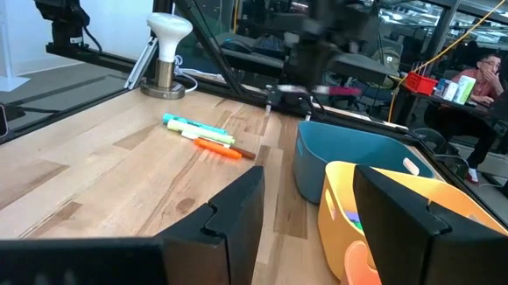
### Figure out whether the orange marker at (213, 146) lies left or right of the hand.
left

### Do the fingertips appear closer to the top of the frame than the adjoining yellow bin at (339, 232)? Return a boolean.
True

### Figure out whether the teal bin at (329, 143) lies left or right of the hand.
right

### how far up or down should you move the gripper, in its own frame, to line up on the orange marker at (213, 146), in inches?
down: 5.5

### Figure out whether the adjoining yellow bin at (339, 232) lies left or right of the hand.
right

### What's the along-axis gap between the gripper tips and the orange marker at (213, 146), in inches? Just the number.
13.4

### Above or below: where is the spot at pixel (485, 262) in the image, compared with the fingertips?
Below

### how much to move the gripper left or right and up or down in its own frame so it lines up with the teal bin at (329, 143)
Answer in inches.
right: 2.9, down: 5.9

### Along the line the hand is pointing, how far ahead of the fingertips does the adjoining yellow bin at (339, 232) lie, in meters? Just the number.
0.133

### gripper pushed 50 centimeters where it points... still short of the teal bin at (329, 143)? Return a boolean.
False

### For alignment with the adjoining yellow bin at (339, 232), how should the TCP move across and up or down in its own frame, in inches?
right: 1.8, down: 5.6

